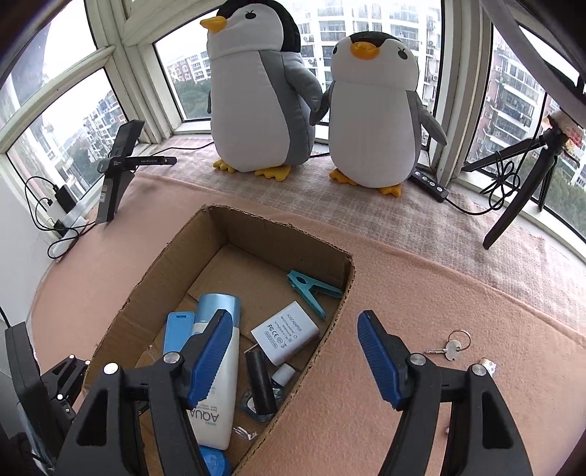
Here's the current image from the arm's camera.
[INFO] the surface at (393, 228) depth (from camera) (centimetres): 25
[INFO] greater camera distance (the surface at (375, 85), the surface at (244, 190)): surface at (244, 190)
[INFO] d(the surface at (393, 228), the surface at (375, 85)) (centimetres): 17
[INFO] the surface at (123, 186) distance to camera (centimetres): 36
